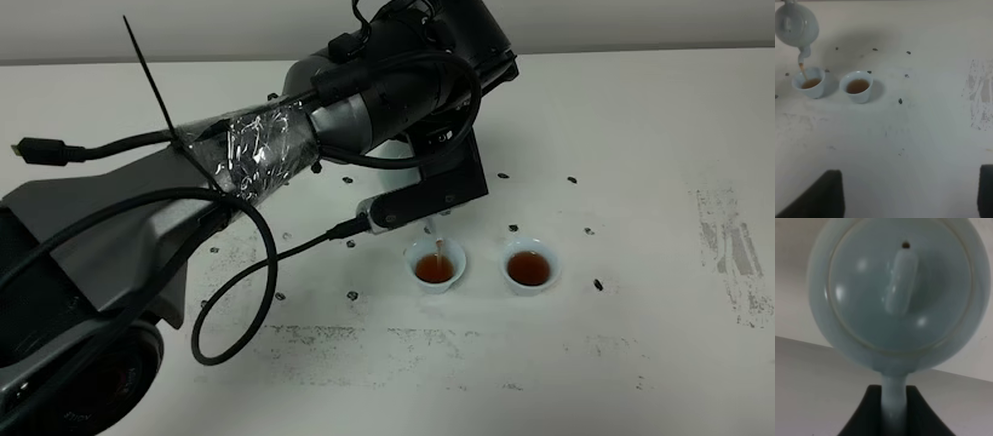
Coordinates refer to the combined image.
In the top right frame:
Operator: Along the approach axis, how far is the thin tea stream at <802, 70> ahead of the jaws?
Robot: 15.0 inches
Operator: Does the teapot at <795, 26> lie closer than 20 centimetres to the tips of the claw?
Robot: No
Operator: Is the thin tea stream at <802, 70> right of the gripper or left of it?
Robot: Left
